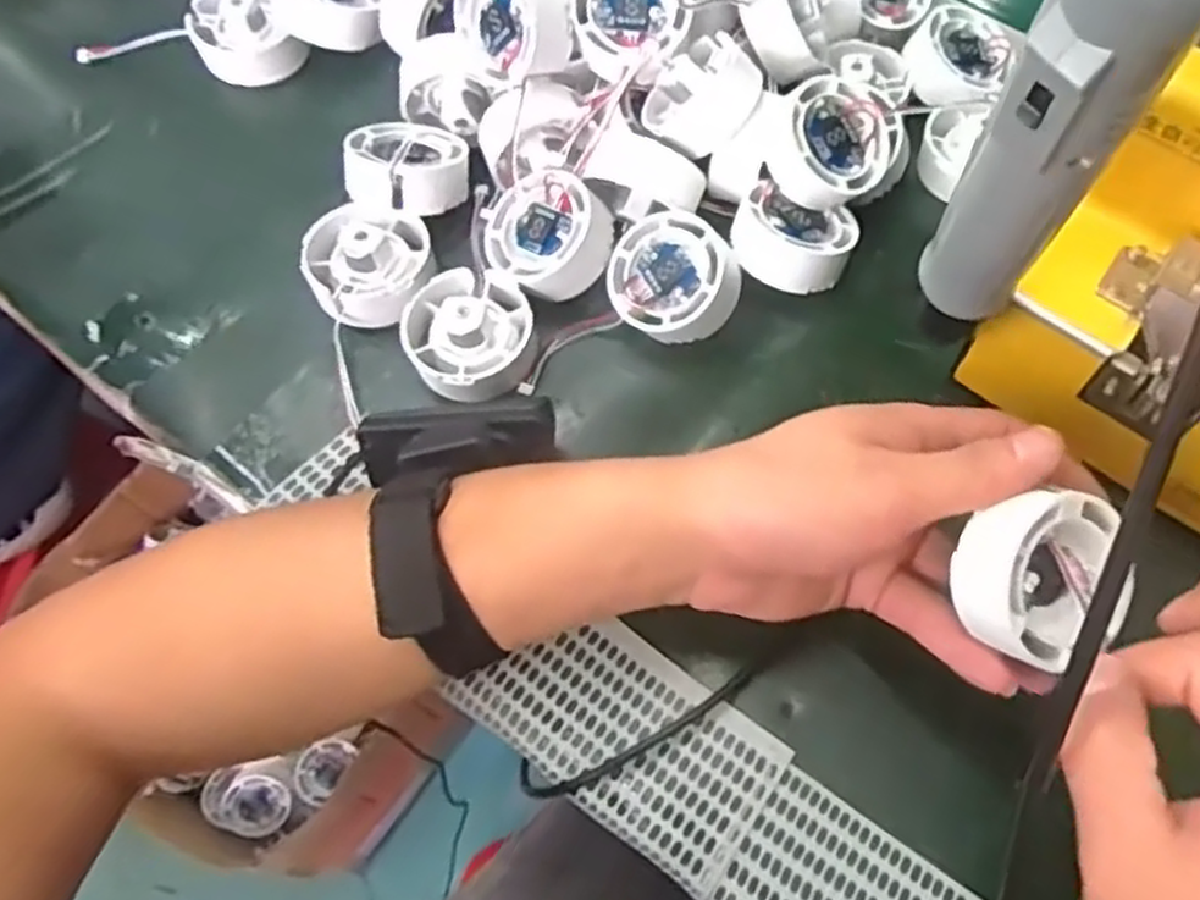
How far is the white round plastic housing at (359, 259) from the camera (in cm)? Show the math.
Endpoints: (300, 266), (434, 266)
Actual size ≈ 6.1 cm
Size in the image = 434 − 300 = 134 px
Focal length ≈ 920 px
Distance from the camera = focal length × actual size / size in the image = 920 × 6.1 / 134 = 41.9 cm
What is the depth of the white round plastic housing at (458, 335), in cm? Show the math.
Endpoints: (467, 267), (467, 403)
Actual size ≈ 5.9 cm
Size in the image = 403 − 267 = 136 px
Distance from the camera = focal length × actual size / size in the image = 920 × 5.9 / 136 = 39.9 cm
